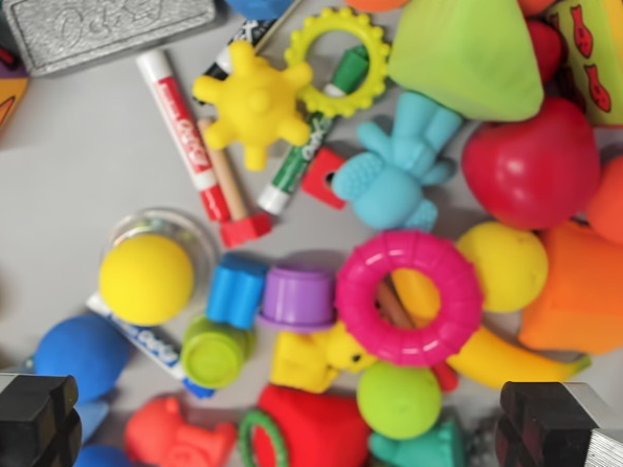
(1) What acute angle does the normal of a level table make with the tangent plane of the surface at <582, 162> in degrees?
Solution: 58
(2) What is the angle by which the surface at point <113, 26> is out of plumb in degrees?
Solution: 90
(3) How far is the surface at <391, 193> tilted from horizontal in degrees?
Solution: 10
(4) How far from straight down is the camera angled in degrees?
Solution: 16
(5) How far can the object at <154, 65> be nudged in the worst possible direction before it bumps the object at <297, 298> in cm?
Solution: 4.6
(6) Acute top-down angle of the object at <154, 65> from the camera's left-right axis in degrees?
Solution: 69
